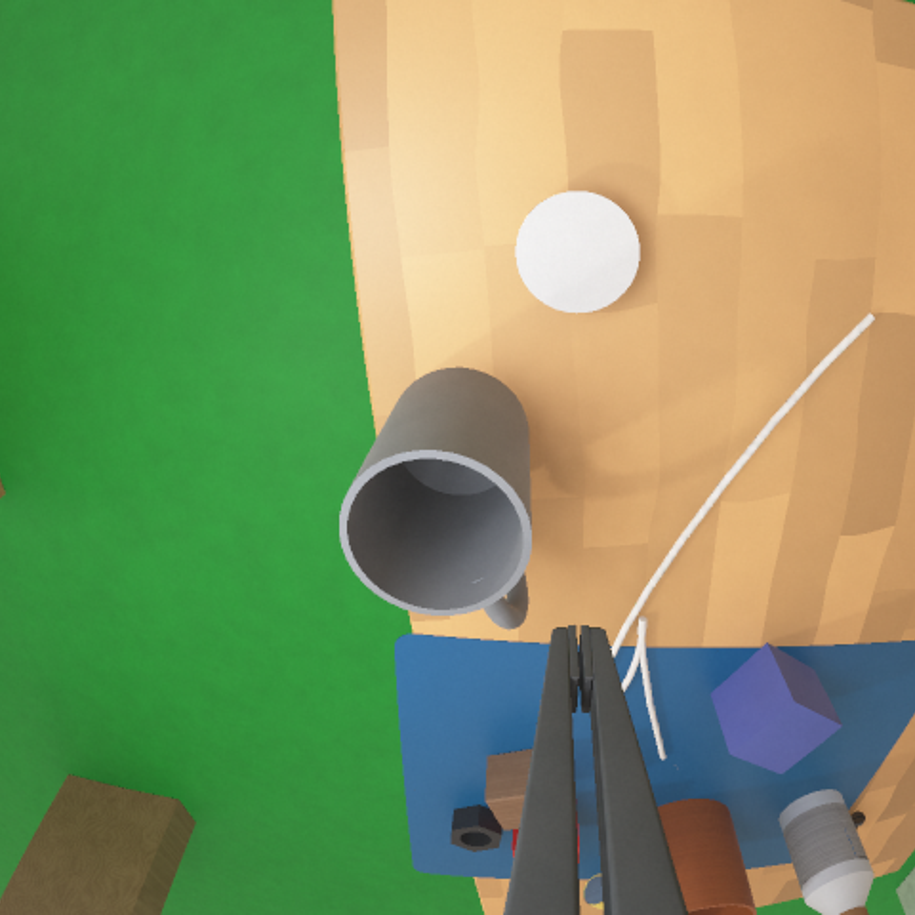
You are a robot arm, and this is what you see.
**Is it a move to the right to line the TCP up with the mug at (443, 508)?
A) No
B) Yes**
A

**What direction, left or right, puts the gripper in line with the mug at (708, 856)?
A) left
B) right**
B

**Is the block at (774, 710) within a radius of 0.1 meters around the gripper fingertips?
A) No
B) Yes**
A

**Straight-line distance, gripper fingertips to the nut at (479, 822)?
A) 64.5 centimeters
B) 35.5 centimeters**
B

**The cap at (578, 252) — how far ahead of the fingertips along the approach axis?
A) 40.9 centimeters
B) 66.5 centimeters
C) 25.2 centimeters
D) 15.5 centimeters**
D

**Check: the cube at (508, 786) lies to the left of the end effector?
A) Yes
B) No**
A

